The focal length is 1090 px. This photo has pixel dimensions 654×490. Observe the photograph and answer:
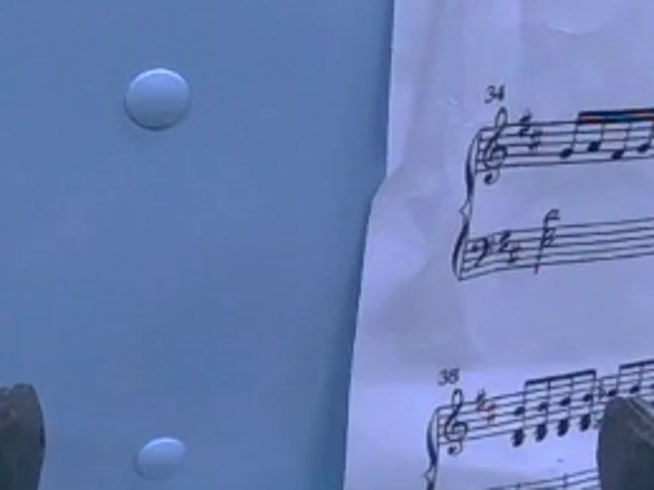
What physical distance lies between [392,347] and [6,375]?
0.193 feet

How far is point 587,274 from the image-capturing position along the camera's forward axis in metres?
0.179

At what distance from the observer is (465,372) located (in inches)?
7.14

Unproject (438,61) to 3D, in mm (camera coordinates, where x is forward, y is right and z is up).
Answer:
(151, 16, 25)

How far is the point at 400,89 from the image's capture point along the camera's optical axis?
0.151 m

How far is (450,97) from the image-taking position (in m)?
0.154

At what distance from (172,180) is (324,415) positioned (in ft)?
0.172

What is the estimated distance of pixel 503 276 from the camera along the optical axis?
0.571ft

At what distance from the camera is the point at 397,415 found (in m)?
0.181

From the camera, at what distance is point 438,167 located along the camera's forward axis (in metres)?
0.159

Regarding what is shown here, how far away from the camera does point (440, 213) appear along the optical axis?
164mm

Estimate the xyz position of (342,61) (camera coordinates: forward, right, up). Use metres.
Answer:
(0.147, 0.002, 0.025)

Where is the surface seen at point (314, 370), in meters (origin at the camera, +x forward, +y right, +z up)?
(0.174, -0.002, -0.020)

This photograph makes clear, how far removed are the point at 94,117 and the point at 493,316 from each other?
2.92 inches

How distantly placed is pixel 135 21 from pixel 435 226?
5.6 centimetres

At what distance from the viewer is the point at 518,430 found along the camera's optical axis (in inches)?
7.51
